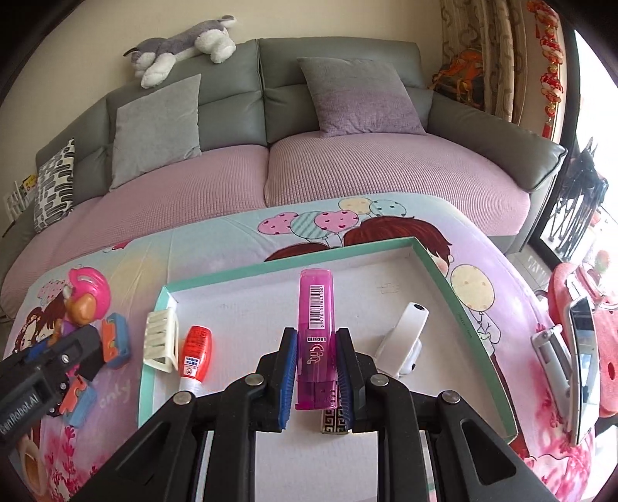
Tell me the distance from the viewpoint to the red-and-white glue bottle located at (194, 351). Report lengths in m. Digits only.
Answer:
0.183
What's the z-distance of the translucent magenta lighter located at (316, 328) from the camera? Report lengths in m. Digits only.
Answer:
0.120
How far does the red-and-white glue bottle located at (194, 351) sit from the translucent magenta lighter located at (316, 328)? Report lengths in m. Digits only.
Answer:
0.130
